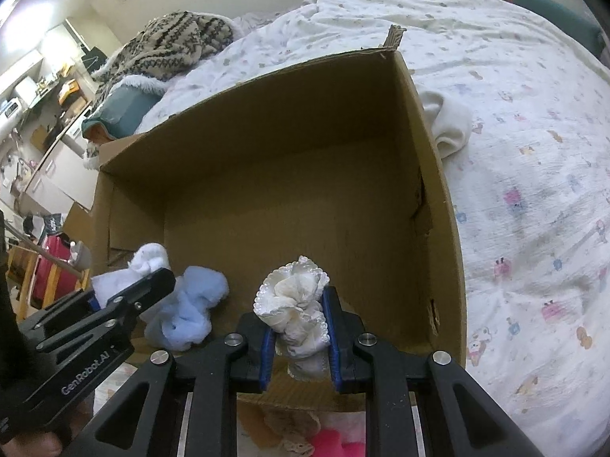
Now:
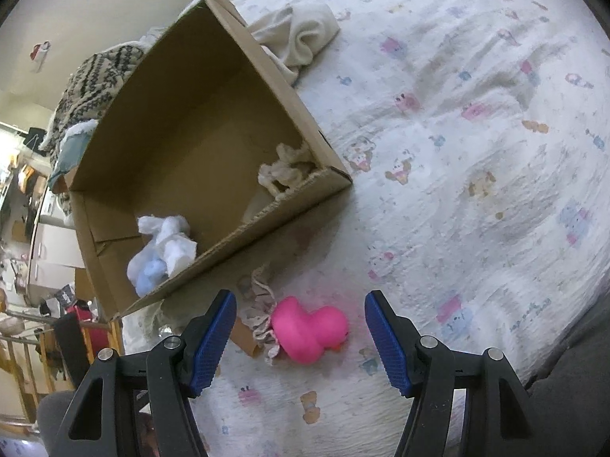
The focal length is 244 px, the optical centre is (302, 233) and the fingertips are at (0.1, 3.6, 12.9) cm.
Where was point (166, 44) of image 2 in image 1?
[315, 72]
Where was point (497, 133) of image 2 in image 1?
[558, 342]
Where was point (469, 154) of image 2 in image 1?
[533, 358]
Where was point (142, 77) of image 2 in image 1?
[259, 90]
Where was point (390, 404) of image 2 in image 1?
out of view
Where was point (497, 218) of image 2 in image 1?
[522, 412]
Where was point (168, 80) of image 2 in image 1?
[285, 111]
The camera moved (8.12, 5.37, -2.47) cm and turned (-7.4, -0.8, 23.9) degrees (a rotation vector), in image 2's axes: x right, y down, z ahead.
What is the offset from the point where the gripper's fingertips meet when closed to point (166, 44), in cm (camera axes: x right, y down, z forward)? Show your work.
Same point in image 1: (315, 72)
Lens distortion: too large to triangulate
Estimated depth: about 13.5 cm
Right of the camera: about -11.5 cm
Down from the camera: about -16.0 cm
From the fingertips = (right, down, depth) - fingertips = (-11.5, -16.0, 13.5) - (0.1, 3.6, 12.9) = (-11.6, -19.6, 0.6) cm
Between the fingers? no
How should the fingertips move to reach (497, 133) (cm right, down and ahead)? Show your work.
Same point in image 1: (558, 342)
Lens distortion: too large to triangulate
Estimated depth: about 11.9 cm
Right of the camera: about 13.8 cm
Down from the camera: about -7.0 cm
From the fingertips = (right, down, depth) - fingertips = (13.8, -7.0, 11.9) - (0.1, 3.6, 12.9) = (13.7, -10.6, -1.0) cm
Between the fingers? no
